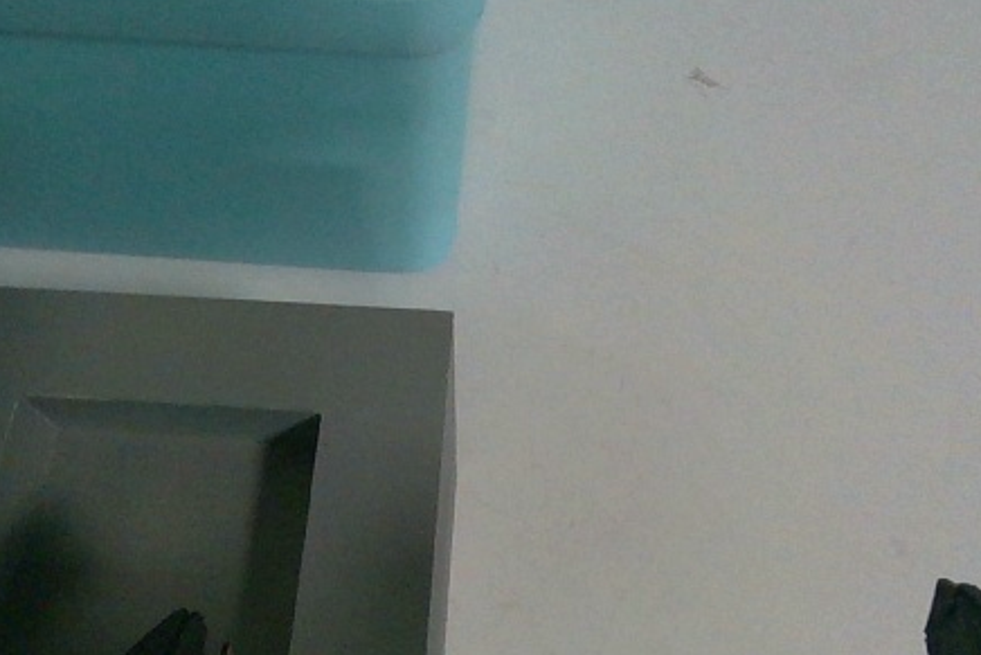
> When packing items in order from the camera's right side to its left side, would the gripper be packed after the square-recess cube seen at [106, 462]?
No.
> If the gripper moved left, as seen from its wrist camera, would that carry it toward the square-recess cube seen at [106, 462]?
Yes.
> Which side should I shove the blue box seen at [115, 59] from, right or left, so it slides out of the frame across the closer side edge?
Right.
